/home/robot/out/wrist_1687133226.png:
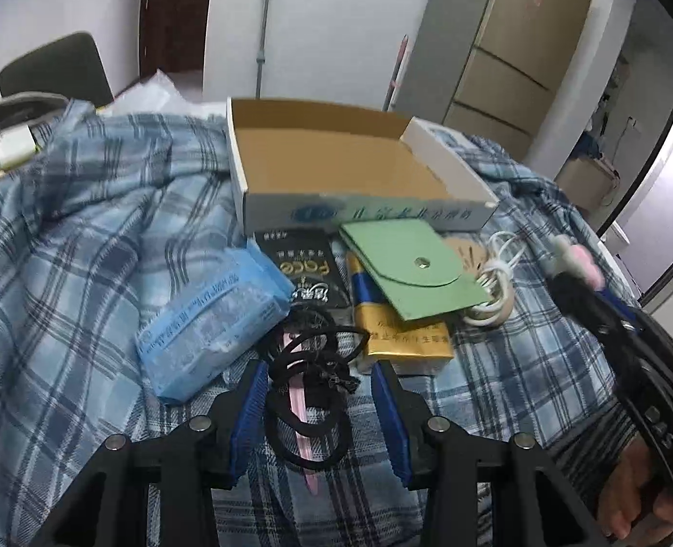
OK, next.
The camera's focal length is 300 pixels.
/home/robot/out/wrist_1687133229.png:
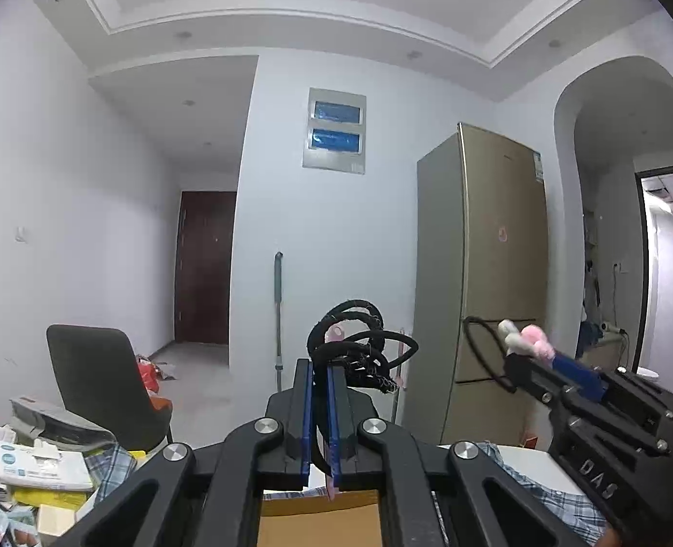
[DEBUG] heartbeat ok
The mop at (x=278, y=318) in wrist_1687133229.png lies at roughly 1393 mm from the camera.
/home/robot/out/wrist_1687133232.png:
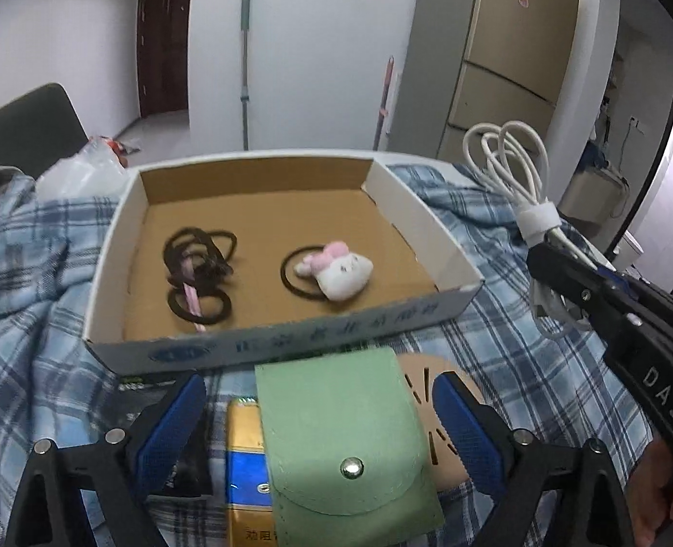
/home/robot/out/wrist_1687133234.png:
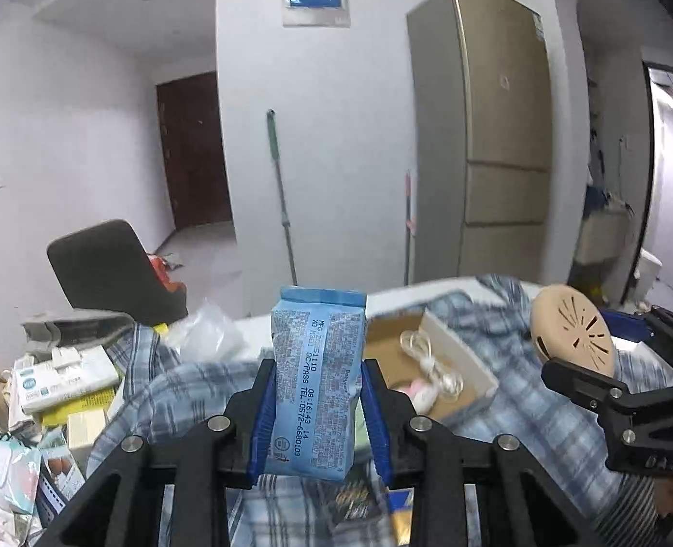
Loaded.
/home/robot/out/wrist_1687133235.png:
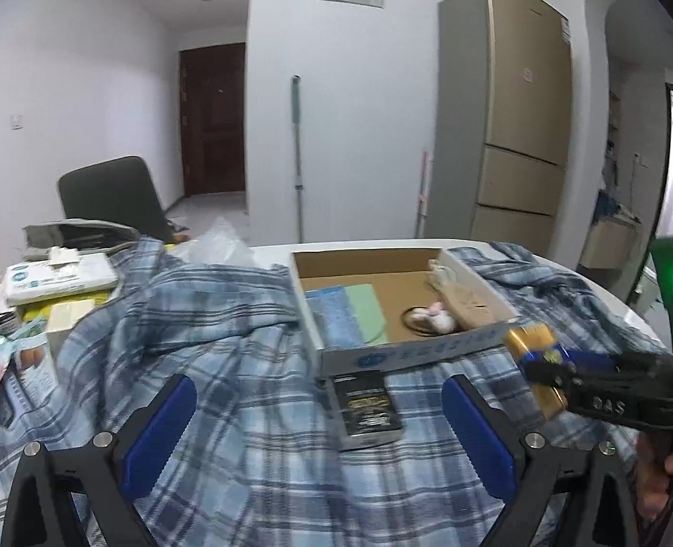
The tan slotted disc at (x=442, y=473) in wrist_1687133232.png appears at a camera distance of 112 mm.
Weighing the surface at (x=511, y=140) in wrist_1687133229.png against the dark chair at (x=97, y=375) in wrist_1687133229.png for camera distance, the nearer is the dark chair at (x=97, y=375) in wrist_1687133229.png.
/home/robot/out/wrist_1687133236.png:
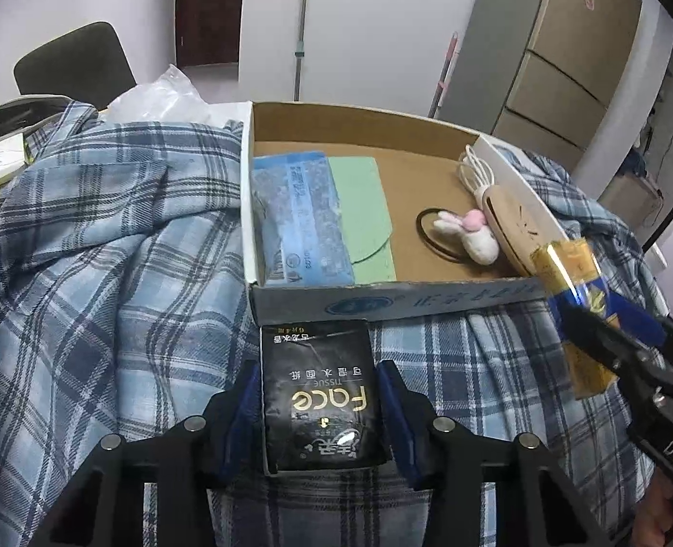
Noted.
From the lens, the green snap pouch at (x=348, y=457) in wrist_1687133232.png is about 101 mm away.
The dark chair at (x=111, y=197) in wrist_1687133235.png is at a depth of 684 mm.
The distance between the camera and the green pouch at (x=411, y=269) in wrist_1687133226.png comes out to 175 mm.
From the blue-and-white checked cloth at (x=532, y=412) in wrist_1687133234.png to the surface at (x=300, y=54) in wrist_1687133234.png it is 1504 mm.
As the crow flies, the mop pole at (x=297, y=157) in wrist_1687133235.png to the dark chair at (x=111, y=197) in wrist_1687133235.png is 867 mm.
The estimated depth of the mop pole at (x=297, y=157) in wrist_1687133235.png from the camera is 1327 mm.
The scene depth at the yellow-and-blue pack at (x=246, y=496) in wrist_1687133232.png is 91 mm.
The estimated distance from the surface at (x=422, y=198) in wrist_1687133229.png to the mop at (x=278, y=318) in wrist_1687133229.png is 952 mm.
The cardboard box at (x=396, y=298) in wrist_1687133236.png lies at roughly 131 mm from the camera.
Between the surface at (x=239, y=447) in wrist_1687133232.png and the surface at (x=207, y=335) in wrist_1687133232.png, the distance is 52 mm.
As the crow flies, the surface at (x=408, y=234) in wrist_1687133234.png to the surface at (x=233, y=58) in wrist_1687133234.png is 1144 mm.
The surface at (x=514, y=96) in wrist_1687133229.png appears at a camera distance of 1547 mm.
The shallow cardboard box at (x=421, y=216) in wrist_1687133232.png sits 243 mm from the camera.
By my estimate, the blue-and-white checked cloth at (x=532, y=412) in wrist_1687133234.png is 294 mm from the camera.
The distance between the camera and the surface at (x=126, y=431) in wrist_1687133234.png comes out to 229 mm.
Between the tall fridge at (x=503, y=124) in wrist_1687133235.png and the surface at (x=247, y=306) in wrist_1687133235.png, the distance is 1151 mm.
